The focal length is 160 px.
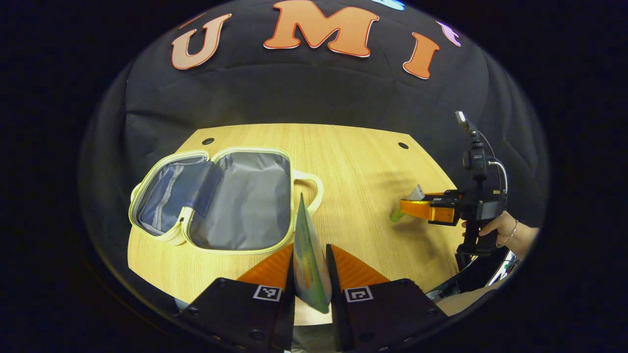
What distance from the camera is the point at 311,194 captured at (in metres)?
0.389

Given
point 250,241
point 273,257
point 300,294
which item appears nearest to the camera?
point 300,294

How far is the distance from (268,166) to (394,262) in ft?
1.405

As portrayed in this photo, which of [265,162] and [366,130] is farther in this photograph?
[366,130]

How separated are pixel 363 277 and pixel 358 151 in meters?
0.534

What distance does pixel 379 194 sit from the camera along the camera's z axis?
1.353 feet

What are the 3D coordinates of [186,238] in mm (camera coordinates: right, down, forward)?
(-237, 125, 203)

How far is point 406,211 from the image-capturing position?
0.270 m

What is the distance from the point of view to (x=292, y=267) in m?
0.094

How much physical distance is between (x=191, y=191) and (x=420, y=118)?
0.999 m

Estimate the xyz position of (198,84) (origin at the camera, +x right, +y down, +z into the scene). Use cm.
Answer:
(-47.2, -44.8, 39.6)

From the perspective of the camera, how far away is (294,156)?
1.643 ft

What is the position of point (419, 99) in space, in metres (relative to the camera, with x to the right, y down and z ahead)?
(0.515, -0.440, 0.537)

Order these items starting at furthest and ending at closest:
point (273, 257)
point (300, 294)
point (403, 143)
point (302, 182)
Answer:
point (403, 143) > point (302, 182) > point (273, 257) > point (300, 294)

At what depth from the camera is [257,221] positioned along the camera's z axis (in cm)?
32.6

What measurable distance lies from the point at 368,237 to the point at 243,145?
52.3cm

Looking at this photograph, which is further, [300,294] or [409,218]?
[409,218]

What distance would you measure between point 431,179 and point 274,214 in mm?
578

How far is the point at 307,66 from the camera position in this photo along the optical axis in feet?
1.383

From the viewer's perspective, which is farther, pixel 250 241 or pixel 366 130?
pixel 366 130

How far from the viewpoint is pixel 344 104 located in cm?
58.7

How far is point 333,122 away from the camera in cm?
67.0

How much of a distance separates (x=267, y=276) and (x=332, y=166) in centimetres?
42.5
